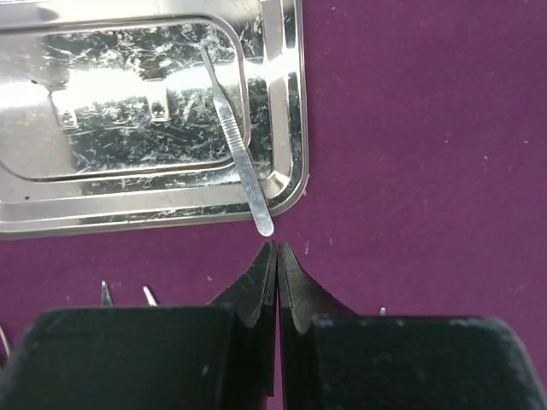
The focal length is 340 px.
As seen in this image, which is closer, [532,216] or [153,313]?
[153,313]

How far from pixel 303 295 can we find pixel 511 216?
0.237m

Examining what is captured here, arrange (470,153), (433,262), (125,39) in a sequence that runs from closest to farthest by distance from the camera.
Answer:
(125,39)
(470,153)
(433,262)

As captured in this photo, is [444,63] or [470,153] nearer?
[444,63]

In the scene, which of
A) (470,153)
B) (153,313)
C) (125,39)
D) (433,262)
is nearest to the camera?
(153,313)

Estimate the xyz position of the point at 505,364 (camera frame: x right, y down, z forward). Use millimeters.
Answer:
(21, 14, 31)

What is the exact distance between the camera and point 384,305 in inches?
10.88

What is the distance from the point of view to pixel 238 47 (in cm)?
20.3

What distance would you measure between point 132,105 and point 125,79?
16 mm

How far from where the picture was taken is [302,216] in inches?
9.65

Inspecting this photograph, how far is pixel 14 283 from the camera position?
25.5cm

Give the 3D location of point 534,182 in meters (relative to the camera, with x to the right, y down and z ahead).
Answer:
(0.186, -0.020, 0.243)

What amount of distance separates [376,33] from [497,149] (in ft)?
0.385

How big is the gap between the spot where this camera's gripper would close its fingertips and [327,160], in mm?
103

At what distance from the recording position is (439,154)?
233 mm

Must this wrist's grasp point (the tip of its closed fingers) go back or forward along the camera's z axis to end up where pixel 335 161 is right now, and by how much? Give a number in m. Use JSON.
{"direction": "forward", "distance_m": 0.083}

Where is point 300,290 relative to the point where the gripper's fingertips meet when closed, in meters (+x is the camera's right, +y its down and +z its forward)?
(0.007, 0.004, -0.059)

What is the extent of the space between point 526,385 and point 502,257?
282 mm

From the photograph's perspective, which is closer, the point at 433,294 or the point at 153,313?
the point at 153,313

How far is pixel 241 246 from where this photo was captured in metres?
0.251

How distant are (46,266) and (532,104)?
365 mm

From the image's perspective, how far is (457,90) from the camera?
21.8 centimetres

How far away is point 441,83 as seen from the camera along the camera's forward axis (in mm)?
216

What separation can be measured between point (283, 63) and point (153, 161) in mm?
106

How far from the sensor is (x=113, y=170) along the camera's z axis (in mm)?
227

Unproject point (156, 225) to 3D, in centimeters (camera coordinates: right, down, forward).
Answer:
(-8.8, 1.0, 23.8)

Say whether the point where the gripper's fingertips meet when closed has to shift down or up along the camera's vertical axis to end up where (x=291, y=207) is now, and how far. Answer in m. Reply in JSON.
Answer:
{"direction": "up", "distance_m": 0.020}
